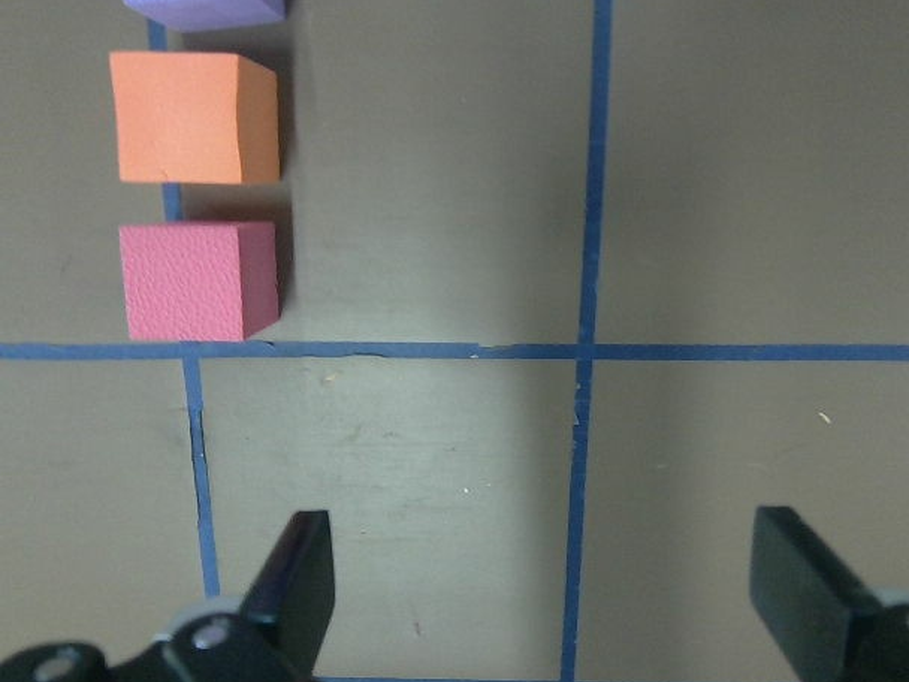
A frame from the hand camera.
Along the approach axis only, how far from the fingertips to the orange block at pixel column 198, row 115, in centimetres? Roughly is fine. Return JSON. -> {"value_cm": 20}
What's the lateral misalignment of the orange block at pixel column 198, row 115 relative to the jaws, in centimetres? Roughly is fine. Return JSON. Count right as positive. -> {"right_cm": -16}
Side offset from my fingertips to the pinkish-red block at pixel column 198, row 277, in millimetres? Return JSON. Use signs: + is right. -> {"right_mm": -163}
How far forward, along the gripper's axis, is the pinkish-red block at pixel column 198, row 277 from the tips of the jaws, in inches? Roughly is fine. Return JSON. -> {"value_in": 8}
